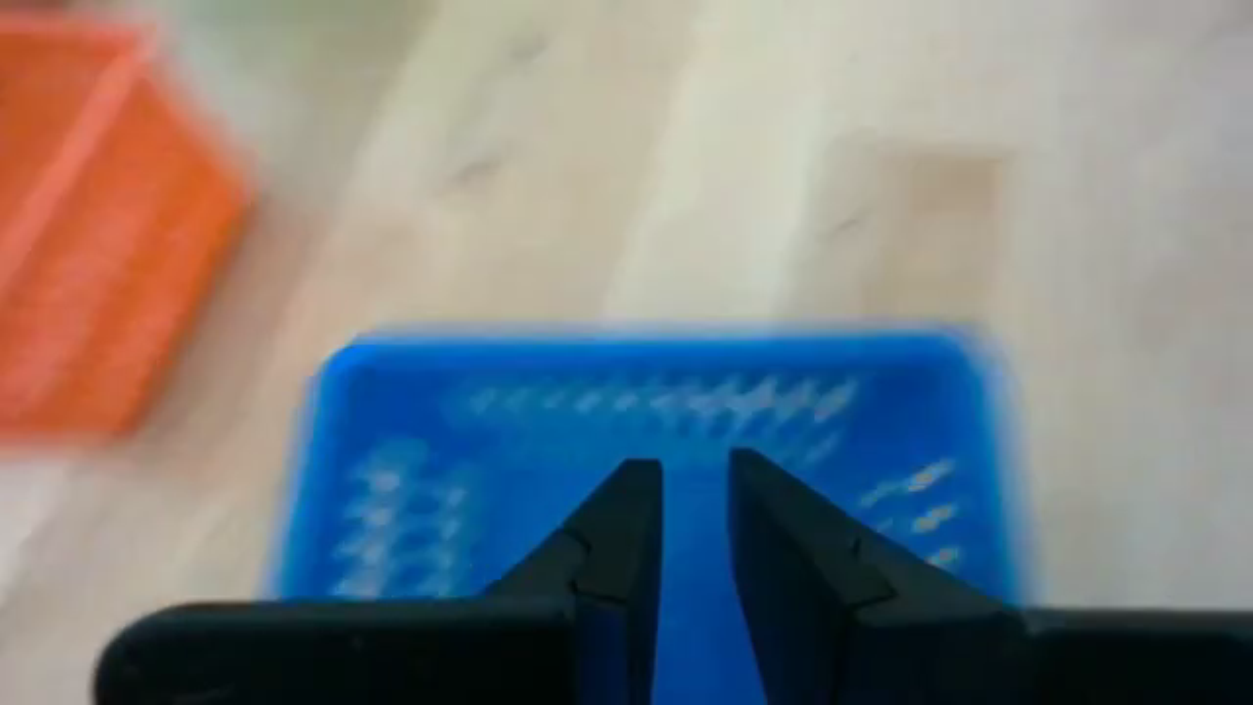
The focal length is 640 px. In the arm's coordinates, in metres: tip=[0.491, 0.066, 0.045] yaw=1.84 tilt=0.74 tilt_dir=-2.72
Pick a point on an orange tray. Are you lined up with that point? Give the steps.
Orange tray: pixel (124, 192)
Spot straight below the gripper: (700, 505)
Gap right in the image ≈ -0.137 m
Gap up in the image ≈ 0.073 m
Image right, in the arm's axes = (cos(yaw), sin(yaw)) = (cos(1.84), sin(1.84)) = (-0.266, 0.964)
Image up, in the arm's axes = (-sin(yaw), cos(yaw)) = (-0.964, -0.266)
Move = gap right × image right + gap up × image up = -0.137 × (-0.266, 0.964) + 0.073 × (-0.964, -0.266) = (-0.034, -0.151) m
Goal = tip + move = (0.491, 0.066) + (-0.034, -0.151) = (0.457, -0.085) m
Length of the move = √((-0.034)² + (-0.151)²) = 0.155 m
Lined up (within 0.02 m)? 0.155 ≥ 0.02, so no
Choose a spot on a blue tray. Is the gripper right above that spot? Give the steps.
Blue tray: pixel (472, 429)
Spot straight below the gripper: (700, 505)
Gap right in the image ≈ -0.053 m
Gap up in the image ≈ 0.018 m
Image right, in the arm's axes = (cos(yaw), sin(yaw)) = (cos(1.84), sin(1.84)) = (-0.266, 0.964)
Image up, in the arm's axes = (-sin(yaw), cos(yaw)) = (-0.964, -0.266)
Move = gap right × image right + gap up × image up = -0.053 × (-0.266, 0.964) + 0.018 × (-0.964, -0.266) = (-0.003, -0.056) m
Goal = tip + move = (0.491, 0.066) + (-0.003, -0.056) = (0.488, 0.010) m
Length of the move = √((-0.003)² + (-0.056)²) = 0.056 m
Lined up (within 0.02 m)? 0.056 ≥ 0.02, so no
